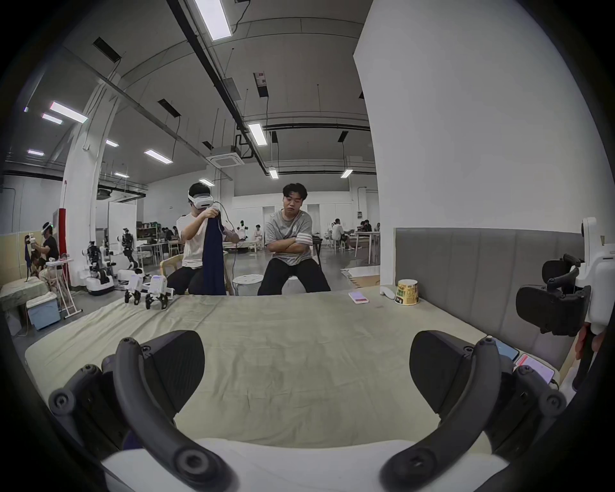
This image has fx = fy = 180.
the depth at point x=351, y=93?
I'd say 4.34 meters.
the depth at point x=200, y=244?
I'd say 1.31 meters.
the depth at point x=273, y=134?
I'd say 6.85 meters.
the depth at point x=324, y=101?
I'd say 4.70 meters.
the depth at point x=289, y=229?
I'd say 1.61 meters.
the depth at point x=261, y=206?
I'd say 8.21 meters.
